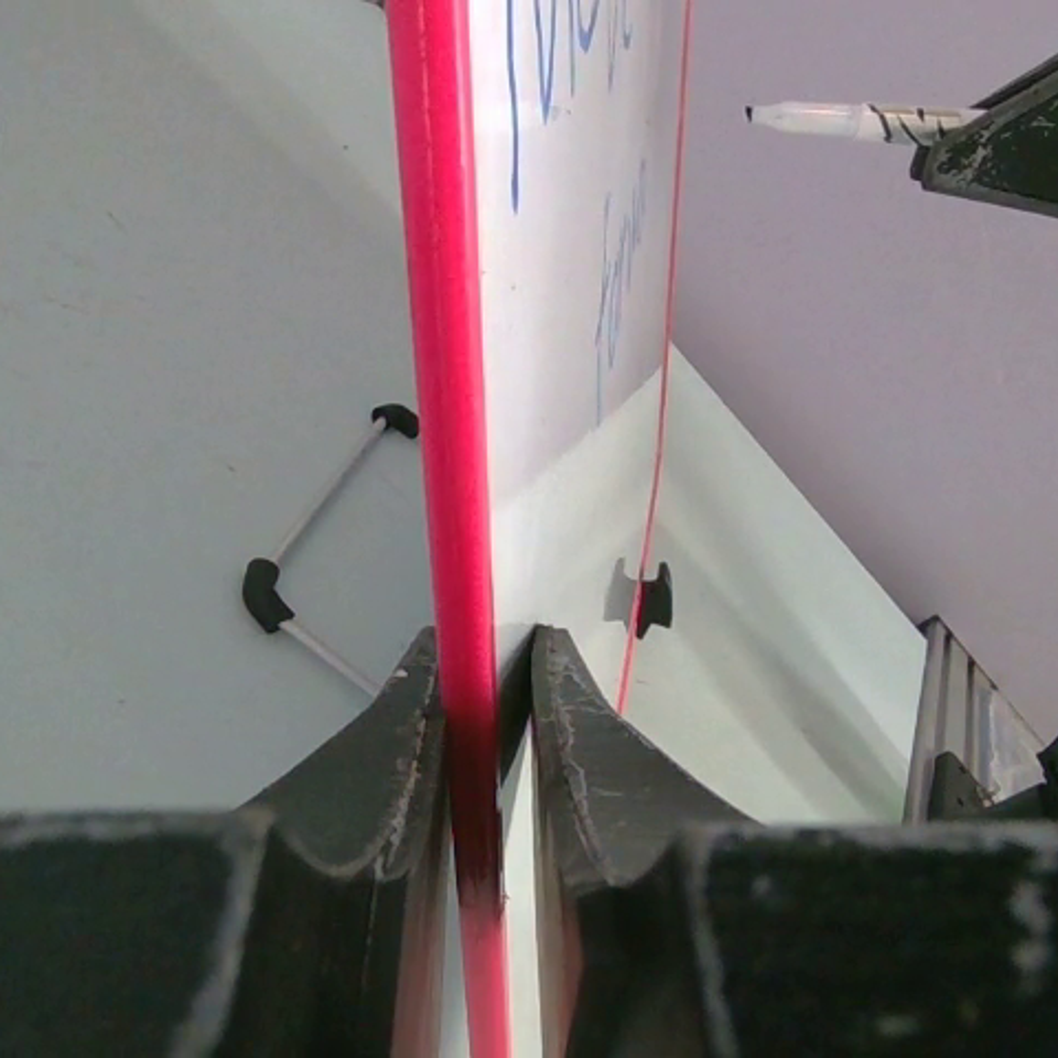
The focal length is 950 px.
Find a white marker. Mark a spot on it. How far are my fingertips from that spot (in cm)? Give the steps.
Where the fingertips would meet: pixel (496, 651), depth: about 14.9 cm
White marker: pixel (880, 122), depth: about 26.1 cm
Forward = object depth - fingertip depth = 26.1 - 14.9 = 11.2 cm
Right of the fingertips: about 10.5 cm
Down from the fingertips: about -13.2 cm
Total distance = sqrt(forward^2 + right^2 + down^2) = sqrt(11.2^2 + 10.5^2 + (-13.2)^2) = 20.2 cm
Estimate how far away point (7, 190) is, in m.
0.353
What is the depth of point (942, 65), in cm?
67.0
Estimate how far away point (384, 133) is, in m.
0.638
